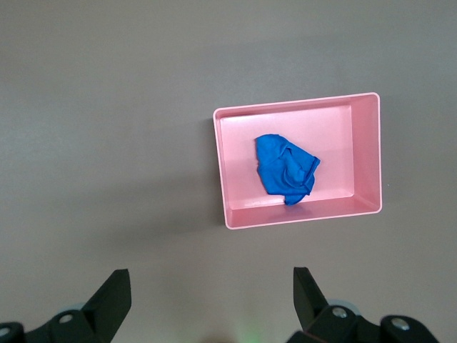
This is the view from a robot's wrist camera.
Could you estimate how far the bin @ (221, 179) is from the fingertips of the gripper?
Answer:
15.7 in.
